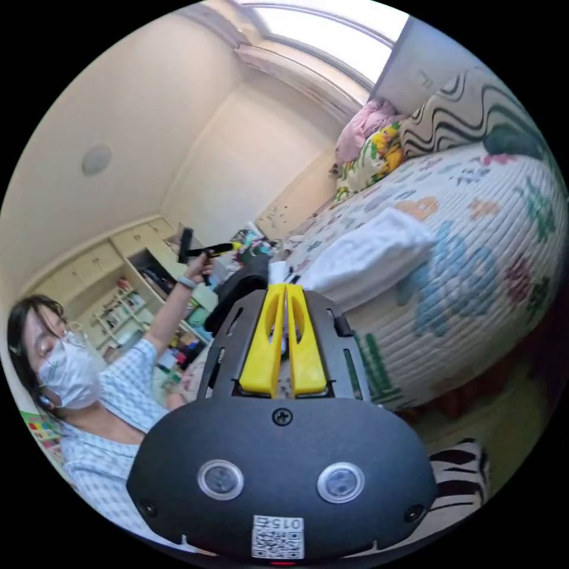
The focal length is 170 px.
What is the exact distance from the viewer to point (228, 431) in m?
0.04

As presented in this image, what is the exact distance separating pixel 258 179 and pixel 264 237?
3.506 feet

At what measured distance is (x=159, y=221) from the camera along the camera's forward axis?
3.10 metres

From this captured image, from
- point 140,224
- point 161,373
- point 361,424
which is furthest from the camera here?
point 140,224

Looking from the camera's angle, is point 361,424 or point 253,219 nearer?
point 361,424

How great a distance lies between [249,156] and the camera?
2.33 meters

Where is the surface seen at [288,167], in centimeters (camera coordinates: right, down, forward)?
(9.8, -196.9, 234.7)

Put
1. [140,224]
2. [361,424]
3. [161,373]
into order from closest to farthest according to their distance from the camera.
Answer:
1. [361,424]
2. [161,373]
3. [140,224]

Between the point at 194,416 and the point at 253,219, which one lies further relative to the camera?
the point at 253,219

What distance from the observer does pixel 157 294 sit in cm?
261.9

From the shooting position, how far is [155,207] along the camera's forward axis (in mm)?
2887

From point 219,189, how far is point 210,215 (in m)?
0.57

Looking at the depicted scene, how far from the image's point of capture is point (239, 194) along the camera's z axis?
8.919 feet

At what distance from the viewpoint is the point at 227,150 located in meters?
2.30

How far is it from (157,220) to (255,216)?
2.44m

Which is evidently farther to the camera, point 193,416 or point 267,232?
point 267,232

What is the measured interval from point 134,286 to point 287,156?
3.77 metres

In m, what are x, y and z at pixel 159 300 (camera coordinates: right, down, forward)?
(-2.260, 0.240, 2.590)

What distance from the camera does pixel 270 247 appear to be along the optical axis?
2812 millimetres

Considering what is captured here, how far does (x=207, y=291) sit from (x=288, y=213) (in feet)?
7.61

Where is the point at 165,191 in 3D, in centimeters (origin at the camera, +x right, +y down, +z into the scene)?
(-254.5, -208.7, 275.5)

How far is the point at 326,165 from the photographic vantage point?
7.291 ft

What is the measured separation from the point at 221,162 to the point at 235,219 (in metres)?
1.14
